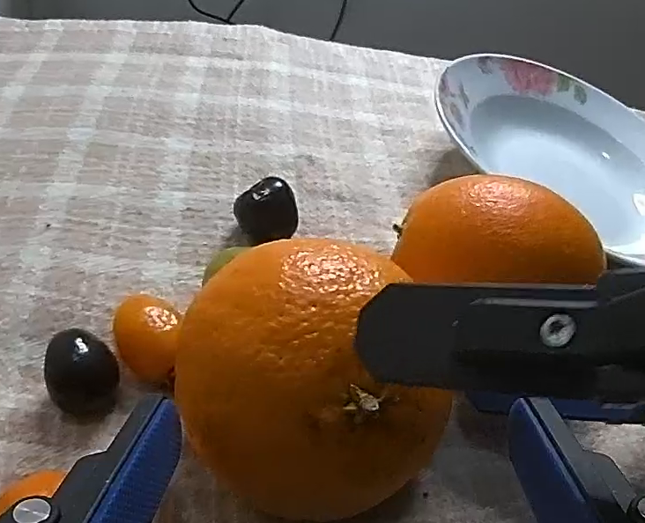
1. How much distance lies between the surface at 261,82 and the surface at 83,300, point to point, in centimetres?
Around 16.9 cm.
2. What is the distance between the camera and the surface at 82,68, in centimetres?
Around 27.2 cm.
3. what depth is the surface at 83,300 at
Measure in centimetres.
Around 17.7 cm.
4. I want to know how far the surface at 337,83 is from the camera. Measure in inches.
Around 12.2 in.
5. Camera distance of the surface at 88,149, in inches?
Around 9.1 in.
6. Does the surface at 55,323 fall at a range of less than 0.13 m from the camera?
No.
